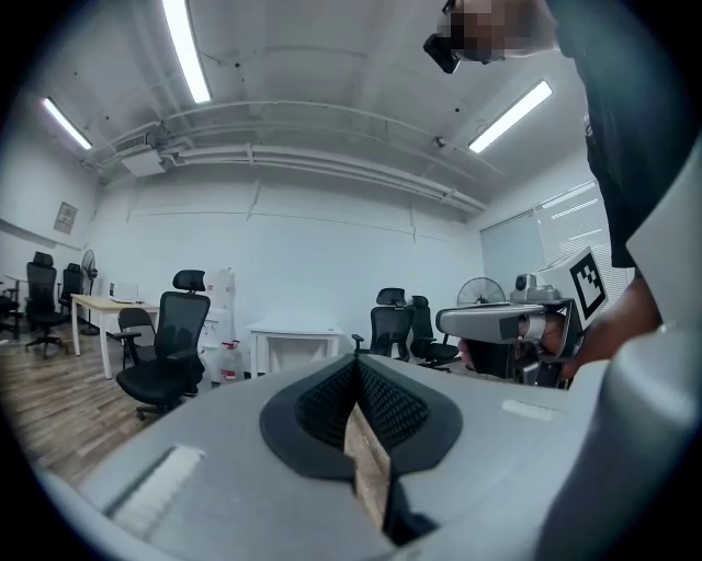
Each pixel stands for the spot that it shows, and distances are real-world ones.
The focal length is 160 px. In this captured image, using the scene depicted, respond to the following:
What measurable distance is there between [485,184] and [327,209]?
2848 millimetres

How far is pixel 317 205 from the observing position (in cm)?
213.4

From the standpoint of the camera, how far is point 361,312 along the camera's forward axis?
2.083 meters

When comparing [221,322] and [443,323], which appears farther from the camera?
[221,322]

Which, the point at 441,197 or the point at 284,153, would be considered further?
the point at 441,197

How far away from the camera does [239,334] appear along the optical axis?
1.698 metres

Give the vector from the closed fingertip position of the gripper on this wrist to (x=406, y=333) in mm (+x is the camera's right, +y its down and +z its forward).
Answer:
(553, 527, 1532)

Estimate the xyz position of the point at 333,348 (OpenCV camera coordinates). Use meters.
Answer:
(-0.170, 0.648, 1.445)

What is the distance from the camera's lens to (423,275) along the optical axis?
2.386 m

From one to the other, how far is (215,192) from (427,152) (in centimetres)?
322.2

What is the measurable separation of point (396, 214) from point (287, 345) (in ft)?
7.812

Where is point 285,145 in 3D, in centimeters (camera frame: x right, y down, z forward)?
(-100.6, -201.2, 200.3)

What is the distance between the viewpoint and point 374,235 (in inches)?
89.50

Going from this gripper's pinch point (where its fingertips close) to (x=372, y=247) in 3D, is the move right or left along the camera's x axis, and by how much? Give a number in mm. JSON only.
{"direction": "right", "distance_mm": 263}

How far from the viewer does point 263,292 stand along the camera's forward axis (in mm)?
1832

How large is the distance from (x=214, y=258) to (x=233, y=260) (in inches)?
10.50

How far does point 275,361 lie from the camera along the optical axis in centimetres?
175.5

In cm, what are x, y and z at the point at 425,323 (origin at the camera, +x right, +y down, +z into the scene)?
(101.6, 64.0, 218.0)

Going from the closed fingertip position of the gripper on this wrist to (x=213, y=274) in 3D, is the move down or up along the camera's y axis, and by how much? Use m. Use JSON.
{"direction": "up", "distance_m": 0.096}

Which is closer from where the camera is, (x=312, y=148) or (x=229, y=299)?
(x=229, y=299)

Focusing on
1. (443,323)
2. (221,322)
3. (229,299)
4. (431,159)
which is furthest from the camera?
(431,159)

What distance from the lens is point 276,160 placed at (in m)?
1.645

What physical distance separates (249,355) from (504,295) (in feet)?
11.116

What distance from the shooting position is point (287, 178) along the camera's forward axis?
6.867 feet

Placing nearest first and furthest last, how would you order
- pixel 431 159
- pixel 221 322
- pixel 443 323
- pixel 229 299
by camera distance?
pixel 443 323 < pixel 221 322 < pixel 229 299 < pixel 431 159

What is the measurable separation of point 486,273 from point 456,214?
126.4cm

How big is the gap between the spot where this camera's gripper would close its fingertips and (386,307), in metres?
1.468
